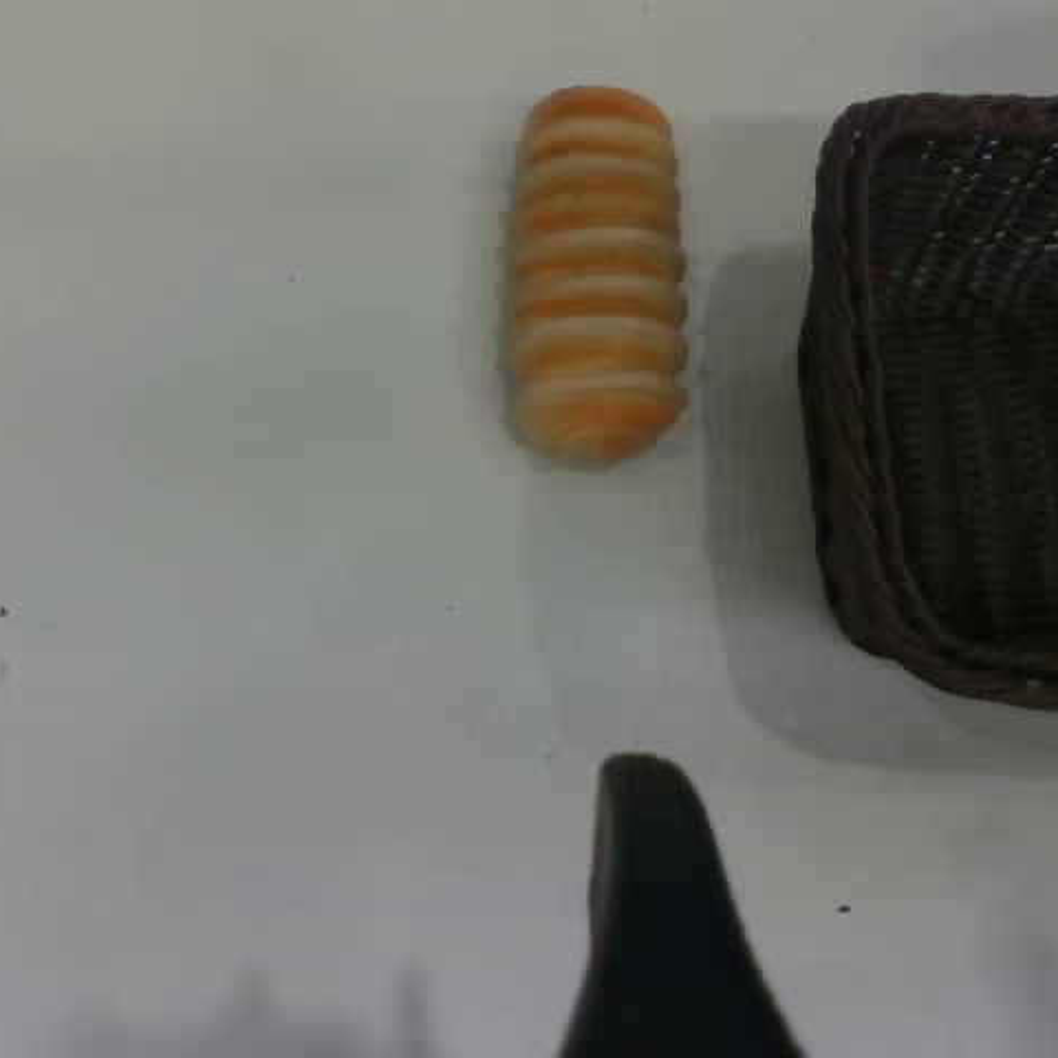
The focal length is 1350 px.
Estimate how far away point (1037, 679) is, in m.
0.376
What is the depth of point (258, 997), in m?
0.429
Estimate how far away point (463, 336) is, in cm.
51.1
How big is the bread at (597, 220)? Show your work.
Actual size ≈ 14.2 cm
Edges: (597, 89), (597, 461)
Apparent size = 461 - 89 = 372 px
